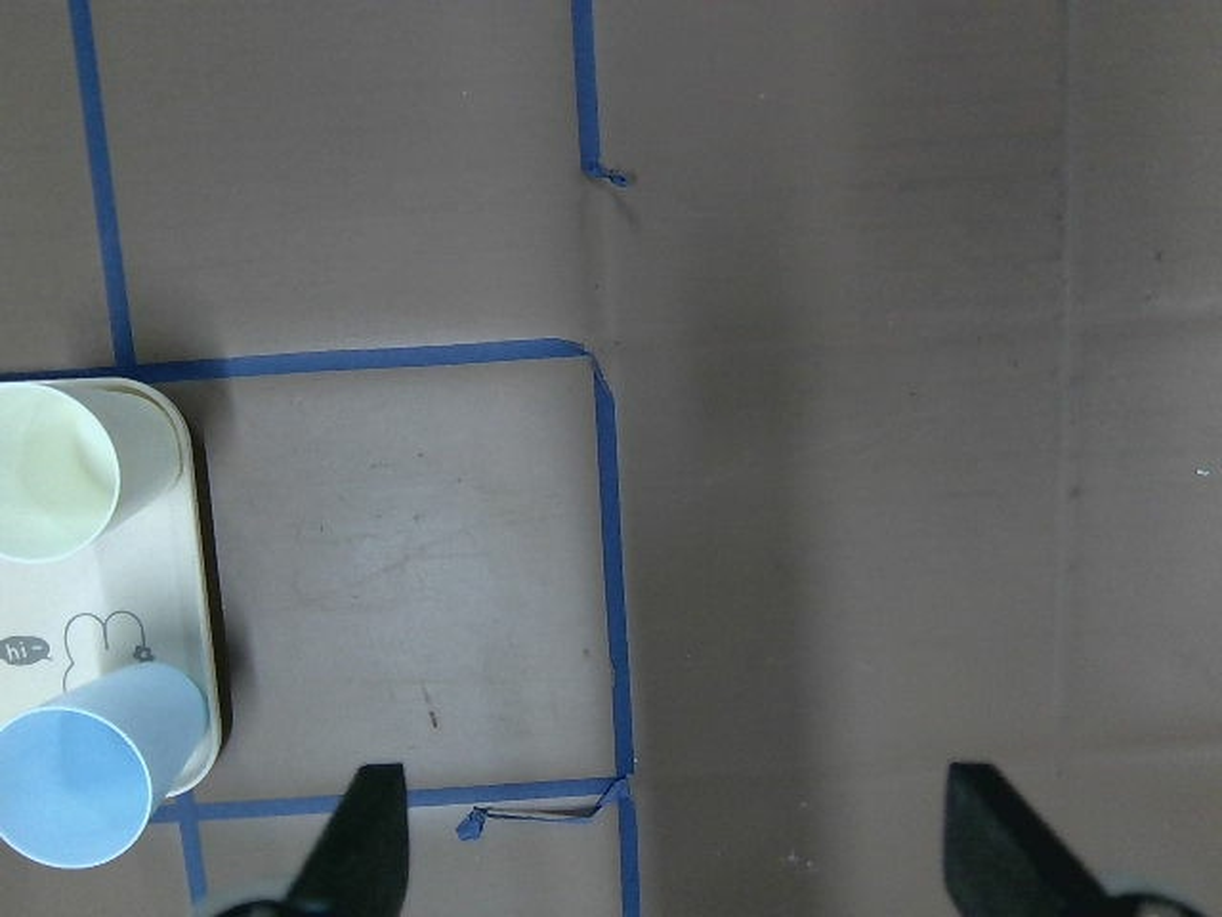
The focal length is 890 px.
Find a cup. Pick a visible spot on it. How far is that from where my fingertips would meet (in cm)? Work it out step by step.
Where the fingertips would meet: at (684, 780), depth ≈ 16.0 cm
Cup: at (90, 759), depth ≈ 45.2 cm
Ahead = object depth − fingertip depth = 45.2 − 16.0 = 29.2 cm
Right of the fingertips ≈ -28.1 cm
Down from the fingertips ≈ 9.5 cm
Straight-line distance = √(ahead² + right² + down²) = √(29.2² + (-28.1)² + 9.5²) = 41.6 cm
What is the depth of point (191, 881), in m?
0.49
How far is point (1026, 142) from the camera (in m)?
0.44
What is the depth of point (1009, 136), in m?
0.44
